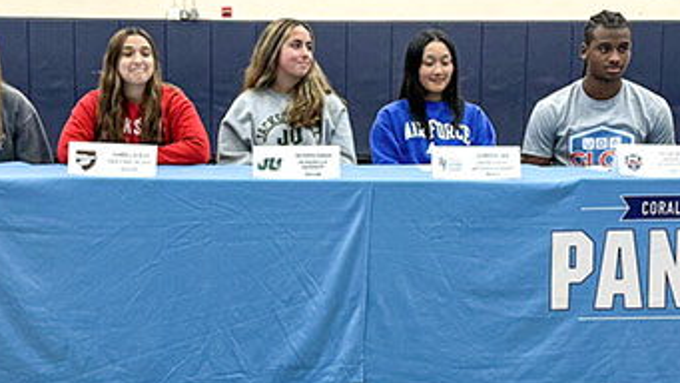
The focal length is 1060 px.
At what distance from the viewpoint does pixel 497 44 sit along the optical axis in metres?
7.19

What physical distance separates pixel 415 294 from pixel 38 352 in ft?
3.76

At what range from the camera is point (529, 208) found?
10.5 ft

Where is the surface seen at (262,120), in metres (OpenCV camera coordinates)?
(-0.28, -0.25, 3.82)

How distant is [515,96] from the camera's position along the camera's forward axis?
23.8 feet

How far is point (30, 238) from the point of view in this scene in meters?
3.08

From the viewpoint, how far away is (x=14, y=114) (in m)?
3.74

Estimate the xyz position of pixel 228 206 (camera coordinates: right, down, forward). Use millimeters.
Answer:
(-335, 45, 3133)

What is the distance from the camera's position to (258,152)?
321cm

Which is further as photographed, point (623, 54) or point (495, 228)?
point (623, 54)

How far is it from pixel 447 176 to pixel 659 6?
4.54 metres

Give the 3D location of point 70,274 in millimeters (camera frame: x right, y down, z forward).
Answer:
(-805, 247, 3100)

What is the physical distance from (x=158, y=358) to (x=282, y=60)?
3.96 ft

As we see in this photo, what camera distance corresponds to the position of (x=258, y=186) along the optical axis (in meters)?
3.14

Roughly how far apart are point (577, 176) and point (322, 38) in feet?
13.2

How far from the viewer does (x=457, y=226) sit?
10.4 ft

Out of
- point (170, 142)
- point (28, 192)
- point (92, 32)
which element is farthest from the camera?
point (92, 32)

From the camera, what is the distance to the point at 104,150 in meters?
3.15

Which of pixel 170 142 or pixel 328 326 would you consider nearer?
pixel 328 326

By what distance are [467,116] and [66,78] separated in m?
3.65

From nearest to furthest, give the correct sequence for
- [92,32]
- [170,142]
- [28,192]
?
[28,192], [170,142], [92,32]

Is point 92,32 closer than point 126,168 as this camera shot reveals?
No

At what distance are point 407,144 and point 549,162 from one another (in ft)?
1.89
